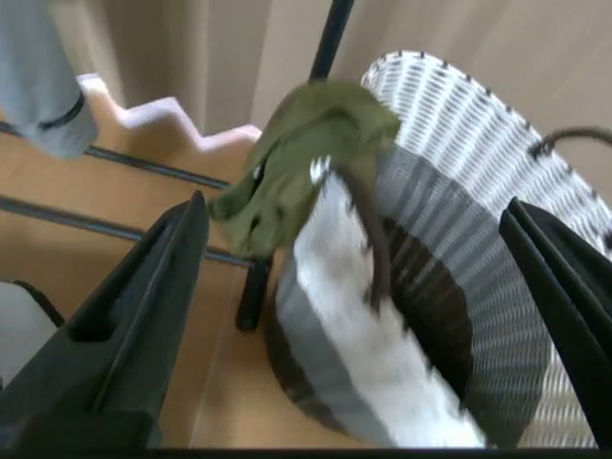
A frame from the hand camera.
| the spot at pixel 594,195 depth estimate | 46.5 centimeters. |
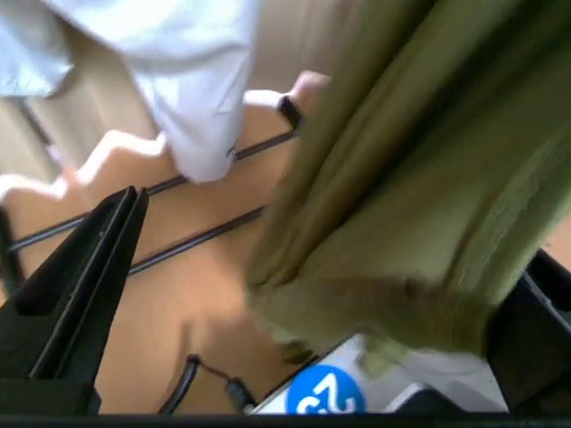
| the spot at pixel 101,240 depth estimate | 11.8 centimeters. |
